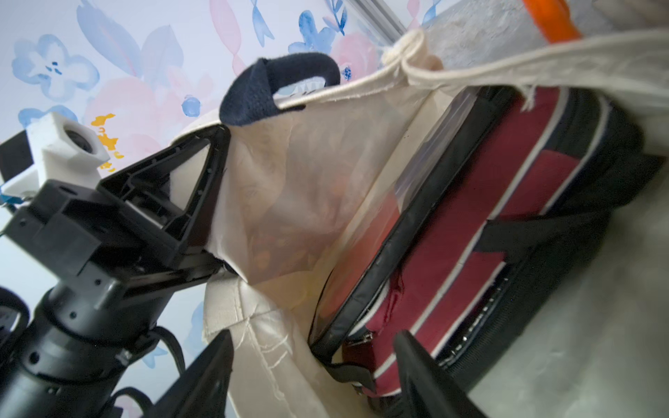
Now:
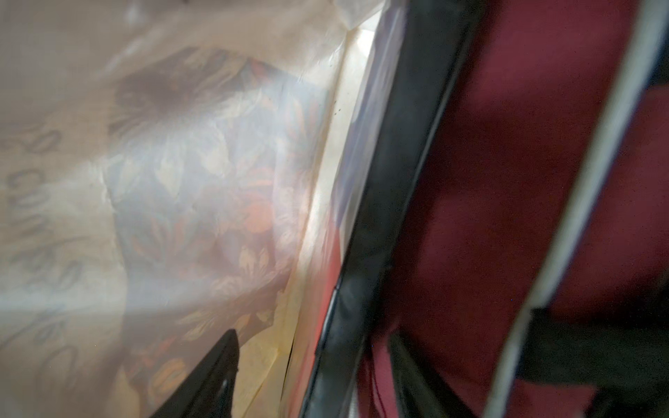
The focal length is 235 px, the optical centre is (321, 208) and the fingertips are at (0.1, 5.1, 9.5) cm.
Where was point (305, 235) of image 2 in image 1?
[356, 213]
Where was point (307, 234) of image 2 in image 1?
[358, 213]
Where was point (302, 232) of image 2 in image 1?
[356, 210]
